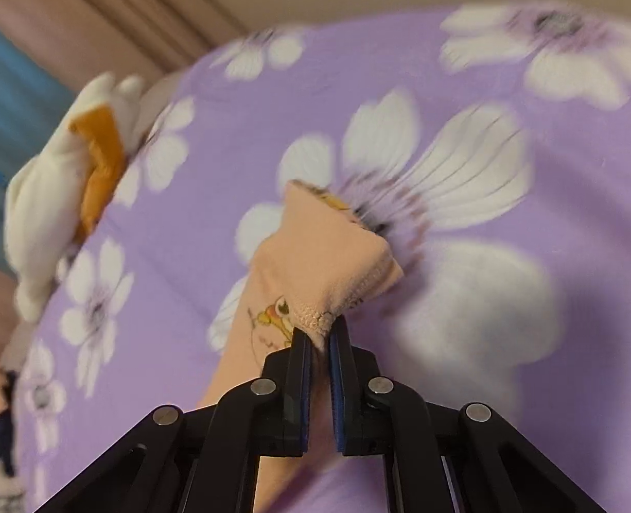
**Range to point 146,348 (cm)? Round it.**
29 cm

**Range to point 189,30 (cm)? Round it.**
102 cm

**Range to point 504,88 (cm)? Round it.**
15 cm

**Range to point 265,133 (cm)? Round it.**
35 cm

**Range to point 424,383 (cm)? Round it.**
12 cm

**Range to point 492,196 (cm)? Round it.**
14 cm

